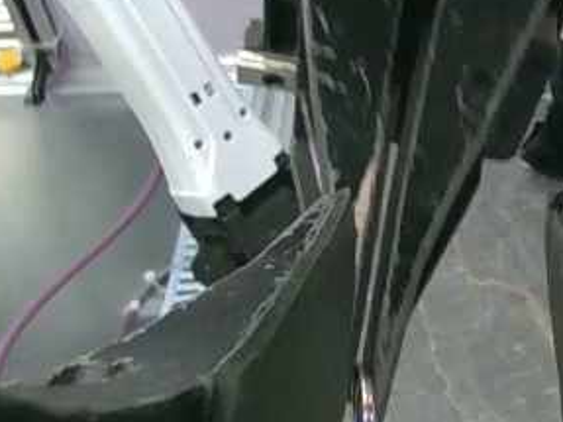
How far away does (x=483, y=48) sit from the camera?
15.8 cm

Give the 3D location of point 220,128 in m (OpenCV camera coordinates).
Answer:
(-0.033, -0.049, 0.515)

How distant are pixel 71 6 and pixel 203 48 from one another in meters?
0.073

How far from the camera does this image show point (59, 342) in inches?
26.36

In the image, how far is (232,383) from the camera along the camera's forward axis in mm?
75

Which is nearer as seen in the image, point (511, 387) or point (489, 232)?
point (511, 387)

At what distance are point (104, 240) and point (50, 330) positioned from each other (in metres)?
0.085

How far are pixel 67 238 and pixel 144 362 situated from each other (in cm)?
67.0

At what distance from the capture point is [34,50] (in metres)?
0.865

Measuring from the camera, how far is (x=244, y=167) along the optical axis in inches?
20.65

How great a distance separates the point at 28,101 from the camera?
33.67 inches

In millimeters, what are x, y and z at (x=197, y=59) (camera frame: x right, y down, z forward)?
(-46, -88, 504)

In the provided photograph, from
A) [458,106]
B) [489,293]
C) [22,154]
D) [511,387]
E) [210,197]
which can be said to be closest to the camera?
[458,106]

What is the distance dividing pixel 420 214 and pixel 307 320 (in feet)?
0.279

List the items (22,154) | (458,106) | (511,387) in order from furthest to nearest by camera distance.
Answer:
(22,154) → (511,387) → (458,106)

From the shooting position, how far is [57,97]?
0.855 metres

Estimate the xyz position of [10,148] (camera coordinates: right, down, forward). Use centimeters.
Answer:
(-23.4, -5.9, 81.7)

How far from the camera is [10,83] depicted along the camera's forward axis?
0.880 m

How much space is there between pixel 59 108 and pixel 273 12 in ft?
2.172

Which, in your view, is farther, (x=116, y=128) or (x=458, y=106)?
(x=116, y=128)

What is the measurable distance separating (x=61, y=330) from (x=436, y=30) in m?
0.562

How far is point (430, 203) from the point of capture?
0.564ft

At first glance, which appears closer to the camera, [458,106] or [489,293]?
[458,106]
